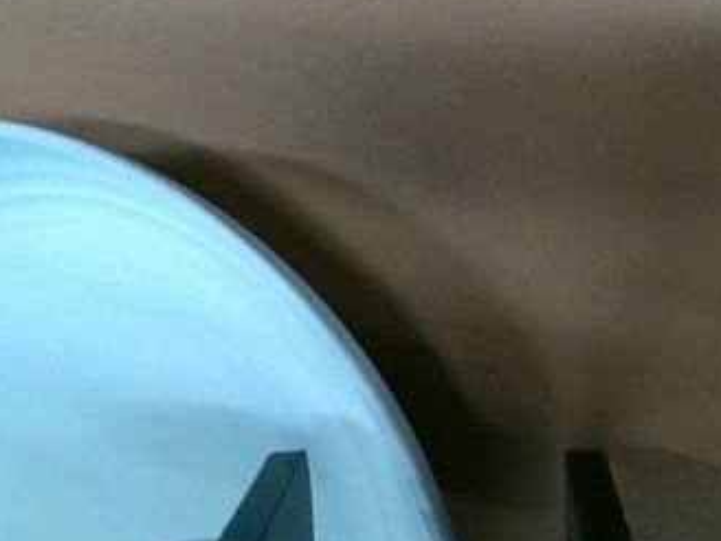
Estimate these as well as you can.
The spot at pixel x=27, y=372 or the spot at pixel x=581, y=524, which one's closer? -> The spot at pixel x=581, y=524.
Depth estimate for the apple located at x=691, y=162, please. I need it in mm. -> Not found.
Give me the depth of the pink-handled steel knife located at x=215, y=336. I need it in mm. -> Not in this picture.
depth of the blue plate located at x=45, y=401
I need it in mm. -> 222 mm.
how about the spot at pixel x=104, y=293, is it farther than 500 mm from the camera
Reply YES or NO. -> NO.
